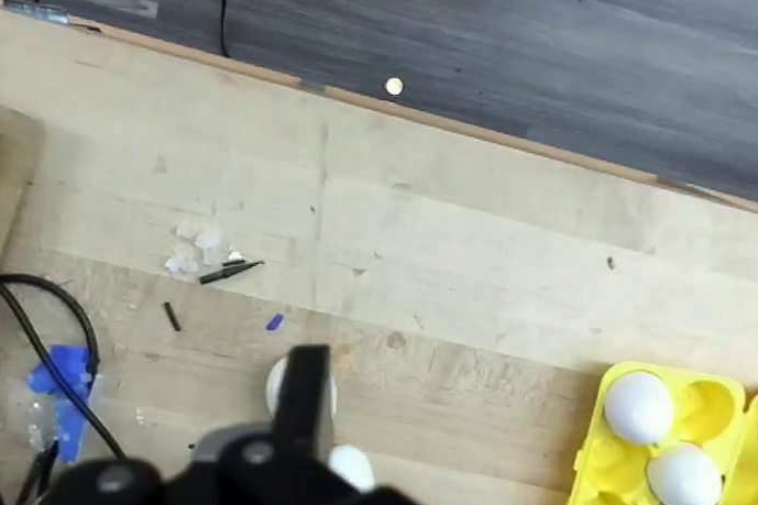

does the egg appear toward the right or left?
Right.

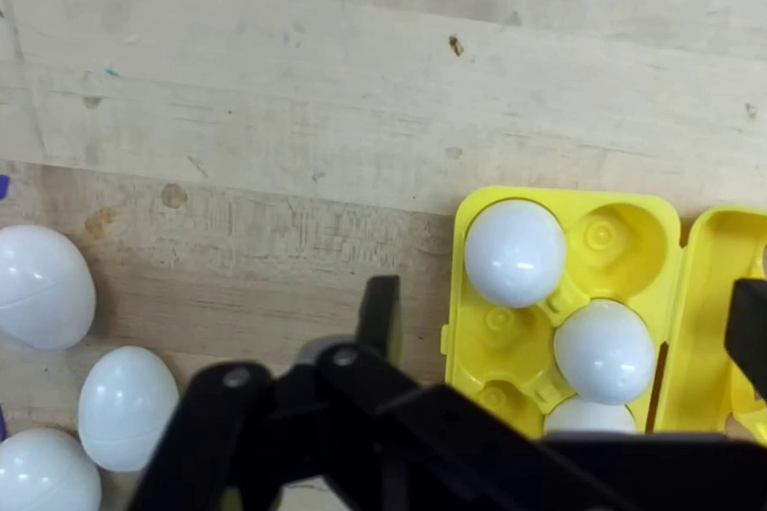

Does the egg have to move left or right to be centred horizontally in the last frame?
Left.

